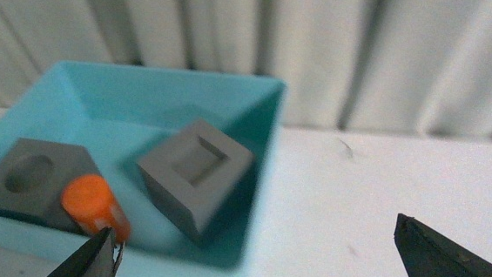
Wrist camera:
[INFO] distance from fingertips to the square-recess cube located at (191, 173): 254 millimetres
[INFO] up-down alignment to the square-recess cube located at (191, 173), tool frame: down by 125 millimetres
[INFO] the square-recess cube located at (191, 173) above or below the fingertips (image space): above
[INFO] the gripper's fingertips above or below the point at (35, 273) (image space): above
